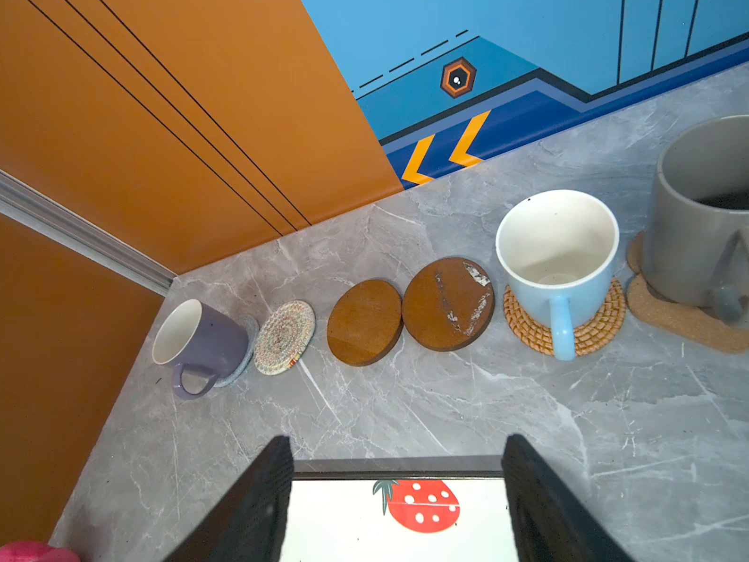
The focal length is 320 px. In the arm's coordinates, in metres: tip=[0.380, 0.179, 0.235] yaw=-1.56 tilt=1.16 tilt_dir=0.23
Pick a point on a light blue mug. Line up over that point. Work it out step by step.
Light blue mug: at (559, 234)
Spot straight below the gripper: (522, 496)
Error right in the picture ~ 0.082 m
Error up in the picture ~ 0.171 m
Picture right, in the arm's axes = (cos(yaw), sin(yaw)) = (cos(-1.56), sin(-1.56)) = (0.011, -1.000)
Picture up, in the arm's axes = (-sin(yaw), cos(yaw)) = (1.000, 0.011)
Move = error right * picture right + error up * picture up = 0.082 * (0.011, -1.000) + 0.171 * (1.000, 0.011) = (0.172, -0.080) m
Target = tip + move = (0.380, 0.179) + (0.172, -0.080) = (0.552, 0.099) m
Distance to move = sqrt(0.172**2 + (-0.080)**2) = 0.190 m
Lined up to begin with (within 0.02 m)? 0.190 >= 0.02, so no
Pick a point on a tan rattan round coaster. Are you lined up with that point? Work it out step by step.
Tan rattan round coaster: at (593, 334)
Spot straight below the gripper: (522, 496)
Error right in the picture ~ 0.088 m
Error up in the picture ~ 0.111 m
Picture right, in the arm's axes = (cos(yaw), sin(yaw)) = (cos(-1.56), sin(-1.56)) = (0.011, -1.000)
Picture up, in the arm's axes = (-sin(yaw), cos(yaw)) = (1.000, 0.011)
Move = error right * picture right + error up * picture up = 0.088 * (0.011, -1.000) + 0.111 * (1.000, 0.011) = (0.112, -0.087) m
Target = tip + move = (0.380, 0.179) + (0.112, -0.087) = (0.492, 0.092) m
Distance to move = sqrt(0.112**2 + (-0.087)**2) = 0.142 m
Lined up (within 0.02 m)? 0.142 >= 0.02, so no
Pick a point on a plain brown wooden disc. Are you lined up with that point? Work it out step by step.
Plain brown wooden disc: at (364, 320)
Spot straight below the gripper: (522, 496)
Error right in the picture ~ -0.152 m
Error up in the picture ~ 0.178 m
Picture right, in the arm's axes = (cos(yaw), sin(yaw)) = (cos(-1.56), sin(-1.56)) = (0.011, -1.000)
Picture up, in the arm's axes = (-sin(yaw), cos(yaw)) = (1.000, 0.011)
Move = error right * picture right + error up * picture up = -0.152 * (0.011, -1.000) + 0.178 * (1.000, 0.011) = (0.176, 0.154) m
Target = tip + move = (0.380, 0.179) + (0.176, 0.154) = (0.556, 0.333) m
Distance to move = sqrt(0.176**2 + 0.154**2) = 0.234 m
Lined up (within 0.02 m)? 0.234 >= 0.02, so no
